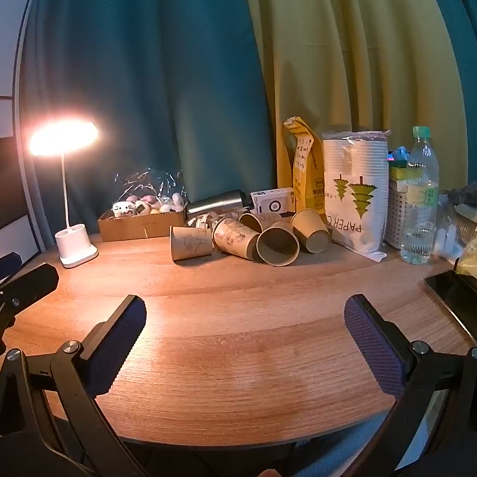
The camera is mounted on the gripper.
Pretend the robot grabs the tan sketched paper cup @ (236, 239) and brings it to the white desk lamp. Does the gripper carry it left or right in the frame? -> left
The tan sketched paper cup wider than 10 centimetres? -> no
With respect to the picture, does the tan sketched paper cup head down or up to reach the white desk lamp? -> up
